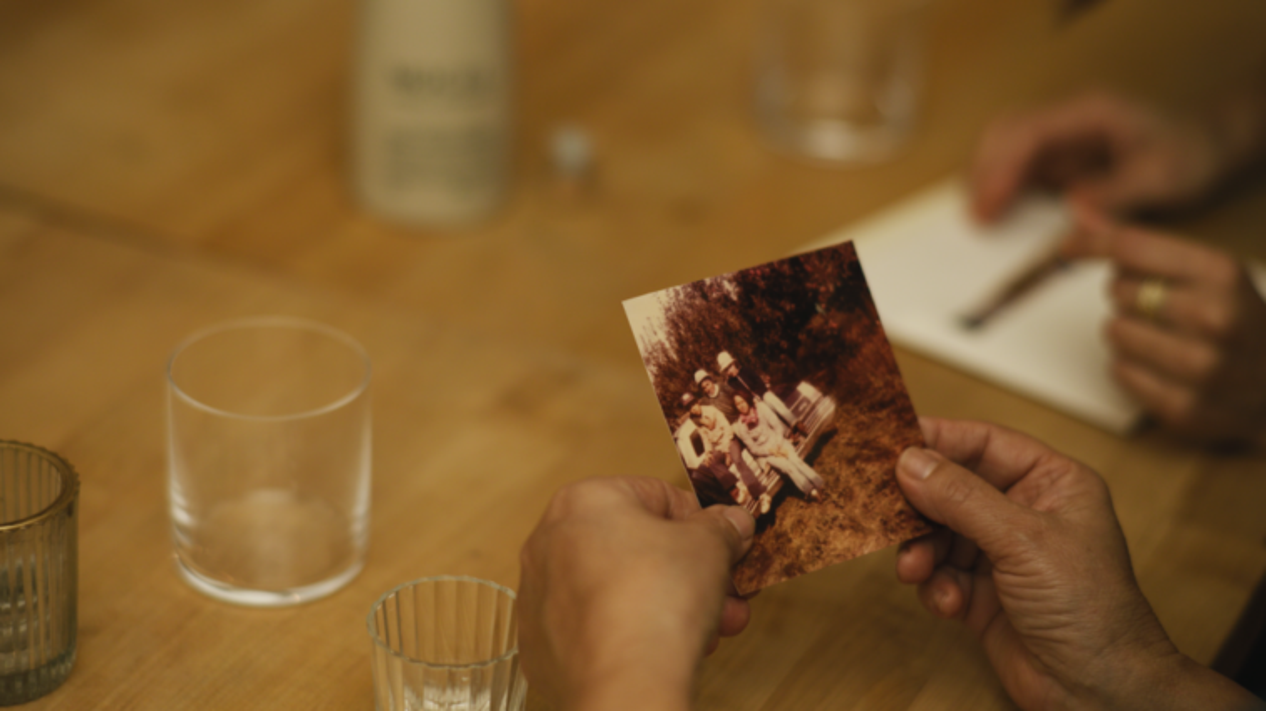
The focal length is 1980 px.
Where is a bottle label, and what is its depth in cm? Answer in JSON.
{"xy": [445, 157], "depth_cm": 94.4}
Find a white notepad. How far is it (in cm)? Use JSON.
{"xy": [974, 267], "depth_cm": 95.0}
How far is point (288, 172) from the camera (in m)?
0.989
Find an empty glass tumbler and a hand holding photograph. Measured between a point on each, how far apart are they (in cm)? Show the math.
Empty glass tumbler: pixel (271, 461), depth ≈ 71.1 cm
Hand holding photograph: pixel (785, 406), depth ≈ 67.8 cm
Offset across the image ≈ 18.3 cm
Depth offset = 71.1 − 67.8 = 3.3 cm
Straight-line distance = √(offset across the image² + depth offset²) = √(18.3² + 3.3²) = 18.6 cm
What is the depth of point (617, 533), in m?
0.619
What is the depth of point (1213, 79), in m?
1.066
